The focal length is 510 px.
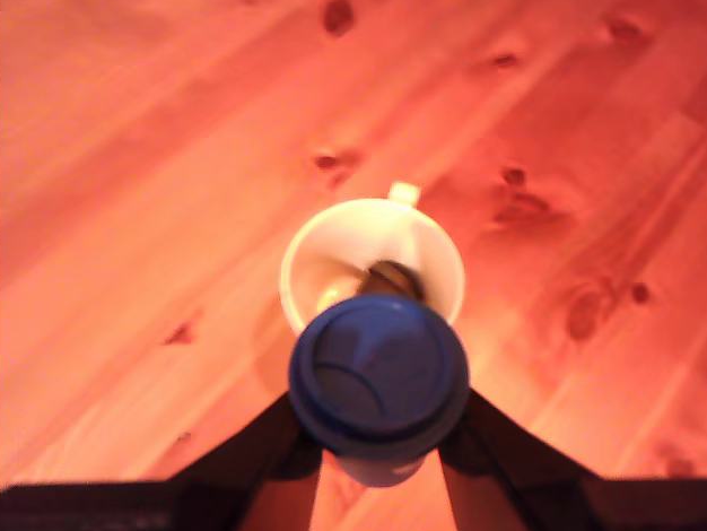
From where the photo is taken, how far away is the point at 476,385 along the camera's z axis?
293 mm

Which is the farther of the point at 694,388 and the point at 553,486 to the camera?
the point at 694,388

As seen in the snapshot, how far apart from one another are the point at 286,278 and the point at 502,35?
300 mm

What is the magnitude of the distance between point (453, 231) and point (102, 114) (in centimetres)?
25.6

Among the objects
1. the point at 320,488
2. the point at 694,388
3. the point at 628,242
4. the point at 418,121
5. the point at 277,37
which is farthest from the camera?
the point at 277,37

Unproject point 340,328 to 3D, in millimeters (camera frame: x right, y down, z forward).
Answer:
(-3, 13, 106)

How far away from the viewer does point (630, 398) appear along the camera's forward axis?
0.962ft

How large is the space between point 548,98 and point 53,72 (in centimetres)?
36.3

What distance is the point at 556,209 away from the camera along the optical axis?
343mm

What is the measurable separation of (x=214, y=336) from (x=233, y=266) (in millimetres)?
45

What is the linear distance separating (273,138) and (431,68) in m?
0.14

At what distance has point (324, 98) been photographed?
0.37m

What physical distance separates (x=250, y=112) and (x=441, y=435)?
1.048 ft

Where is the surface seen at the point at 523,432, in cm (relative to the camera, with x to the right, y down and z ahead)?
(3.0, 3.0, 9.1)

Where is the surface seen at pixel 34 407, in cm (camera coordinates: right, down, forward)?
(-17.3, 7.7, 27.8)

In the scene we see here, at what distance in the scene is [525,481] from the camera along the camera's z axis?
0.07 meters

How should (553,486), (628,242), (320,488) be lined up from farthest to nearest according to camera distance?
1. (628,242)
2. (320,488)
3. (553,486)

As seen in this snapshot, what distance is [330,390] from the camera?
0.318ft

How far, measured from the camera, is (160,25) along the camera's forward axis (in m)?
0.40

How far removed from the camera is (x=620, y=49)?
40.6 centimetres

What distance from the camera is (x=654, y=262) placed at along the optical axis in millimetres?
329
